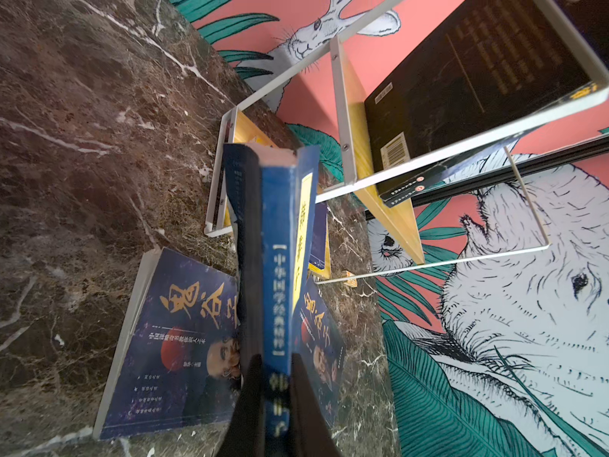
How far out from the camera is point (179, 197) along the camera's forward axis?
308 millimetres

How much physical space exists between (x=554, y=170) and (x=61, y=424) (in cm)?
112.8

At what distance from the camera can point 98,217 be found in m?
0.22

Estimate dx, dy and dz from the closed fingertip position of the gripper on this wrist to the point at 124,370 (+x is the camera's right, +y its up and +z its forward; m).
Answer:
(-0.139, -0.064, 0.107)

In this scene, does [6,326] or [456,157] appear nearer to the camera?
[6,326]

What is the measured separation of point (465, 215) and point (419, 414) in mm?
580

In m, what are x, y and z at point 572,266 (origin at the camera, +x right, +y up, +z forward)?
(0.666, -0.088, 0.732)

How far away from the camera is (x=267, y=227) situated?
63mm

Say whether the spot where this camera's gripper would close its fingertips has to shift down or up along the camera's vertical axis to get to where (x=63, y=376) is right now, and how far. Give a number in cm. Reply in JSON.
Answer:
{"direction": "down", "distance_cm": 6.0}

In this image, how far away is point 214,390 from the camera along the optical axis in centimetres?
27.7

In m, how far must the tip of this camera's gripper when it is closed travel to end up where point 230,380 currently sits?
0.25

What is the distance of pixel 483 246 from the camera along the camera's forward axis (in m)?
0.84

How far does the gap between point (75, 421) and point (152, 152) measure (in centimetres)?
25.0

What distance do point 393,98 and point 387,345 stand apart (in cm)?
79.3

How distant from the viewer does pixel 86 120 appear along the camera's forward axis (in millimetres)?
233

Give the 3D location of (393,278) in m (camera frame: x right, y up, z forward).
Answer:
(0.305, -0.162, 0.949)

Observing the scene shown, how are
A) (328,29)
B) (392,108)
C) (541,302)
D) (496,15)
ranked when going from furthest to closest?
1. (541,302)
2. (328,29)
3. (392,108)
4. (496,15)

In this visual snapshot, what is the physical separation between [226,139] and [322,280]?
0.32 metres

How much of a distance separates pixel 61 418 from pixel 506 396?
91.0cm

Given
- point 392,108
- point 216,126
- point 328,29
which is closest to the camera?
point 392,108

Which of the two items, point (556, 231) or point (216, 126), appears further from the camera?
point (556, 231)

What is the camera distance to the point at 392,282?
94.6 centimetres

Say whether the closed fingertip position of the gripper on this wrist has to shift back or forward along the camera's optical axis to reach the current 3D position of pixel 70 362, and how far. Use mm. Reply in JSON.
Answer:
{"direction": "forward", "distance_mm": 92}

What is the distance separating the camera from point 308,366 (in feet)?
1.40

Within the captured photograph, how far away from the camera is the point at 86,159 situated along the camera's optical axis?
0.23 m

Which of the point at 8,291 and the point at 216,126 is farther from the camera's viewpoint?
the point at 216,126

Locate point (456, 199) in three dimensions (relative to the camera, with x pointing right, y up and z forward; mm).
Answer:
(502, 94, 922)
